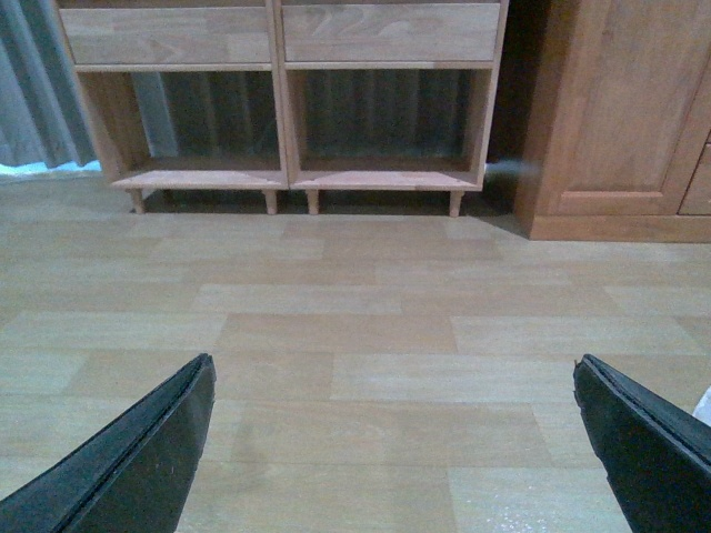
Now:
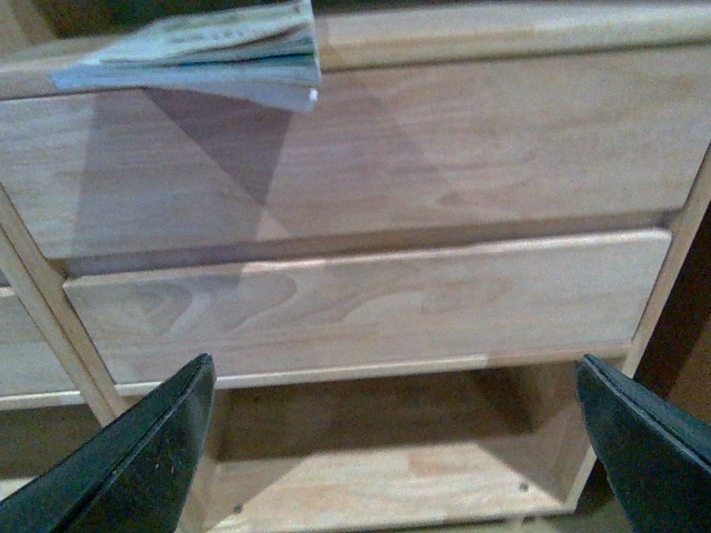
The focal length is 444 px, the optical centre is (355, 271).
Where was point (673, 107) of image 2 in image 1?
out of view
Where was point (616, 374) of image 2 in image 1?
on the gripper
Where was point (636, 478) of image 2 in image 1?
on the gripper
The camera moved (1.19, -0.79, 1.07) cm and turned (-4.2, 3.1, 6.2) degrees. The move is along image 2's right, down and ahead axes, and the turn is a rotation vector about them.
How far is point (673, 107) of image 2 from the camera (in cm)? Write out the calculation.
In image 1: out of view, so can't triangulate
Depth by eye ≈ 32.4 cm
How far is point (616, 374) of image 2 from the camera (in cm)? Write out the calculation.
In image 1: it moves with the camera, so can't triangulate
Depth by eye ≈ 9.1 cm
